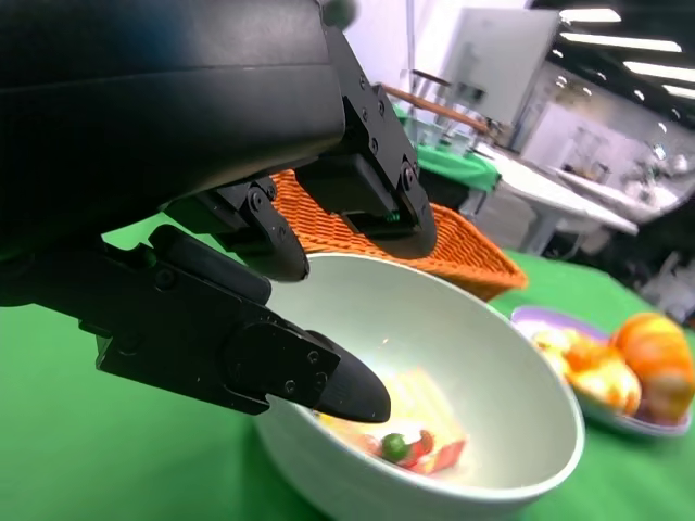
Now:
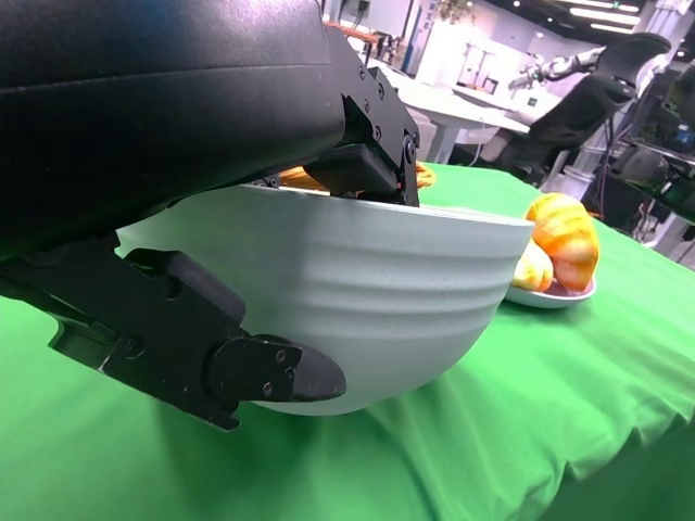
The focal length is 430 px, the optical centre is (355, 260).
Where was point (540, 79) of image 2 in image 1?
[656, 175]
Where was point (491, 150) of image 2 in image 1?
[592, 242]
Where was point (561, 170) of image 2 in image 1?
[672, 271]
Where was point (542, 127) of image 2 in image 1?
[653, 228]
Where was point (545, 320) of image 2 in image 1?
[630, 449]
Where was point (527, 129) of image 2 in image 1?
[635, 228]
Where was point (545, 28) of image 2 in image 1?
[669, 120]
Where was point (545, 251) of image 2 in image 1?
[636, 373]
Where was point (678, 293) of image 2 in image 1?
out of view
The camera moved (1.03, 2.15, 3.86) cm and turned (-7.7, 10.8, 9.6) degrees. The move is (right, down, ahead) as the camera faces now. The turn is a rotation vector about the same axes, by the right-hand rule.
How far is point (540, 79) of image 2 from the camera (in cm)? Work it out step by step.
Same point in image 1: (656, 175)
Lens distortion: small
Corrected for the turn = (656, 175) rotated by (7.7, -10.8, -9.6) degrees = (537, 85)
Shift in y = 85 - 79 = 6 px, too small to triangulate
Depth by eye: about 245.4 cm
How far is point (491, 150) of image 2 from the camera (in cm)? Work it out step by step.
Same point in image 1: (592, 242)
Lens distortion: small
Corrected for the turn = (592, 242) rotated by (7.7, -10.8, -9.6) degrees = (489, 157)
Shift in y = 157 - 150 = 7 px, too small to triangulate
Depth by eye: about 199.5 cm
